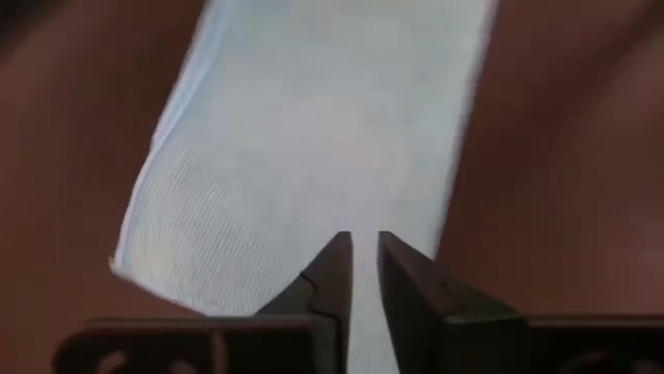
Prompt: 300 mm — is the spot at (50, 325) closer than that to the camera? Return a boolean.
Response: true

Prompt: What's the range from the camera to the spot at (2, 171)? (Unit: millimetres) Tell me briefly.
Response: I'd estimate 159 mm.

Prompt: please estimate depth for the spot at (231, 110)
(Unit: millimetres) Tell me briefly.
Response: Maybe 173 mm.

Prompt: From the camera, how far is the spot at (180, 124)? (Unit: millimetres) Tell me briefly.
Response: It's roughly 170 mm from the lens.

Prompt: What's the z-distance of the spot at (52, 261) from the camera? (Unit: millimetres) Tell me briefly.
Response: About 150 mm.

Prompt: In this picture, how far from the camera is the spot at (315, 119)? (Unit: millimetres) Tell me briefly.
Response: Somewhere near 175 mm.

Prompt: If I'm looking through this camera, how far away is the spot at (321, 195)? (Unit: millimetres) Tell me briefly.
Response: Its depth is about 163 mm.

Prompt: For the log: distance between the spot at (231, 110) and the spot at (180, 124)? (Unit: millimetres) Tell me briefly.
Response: About 27 mm, straight-line.

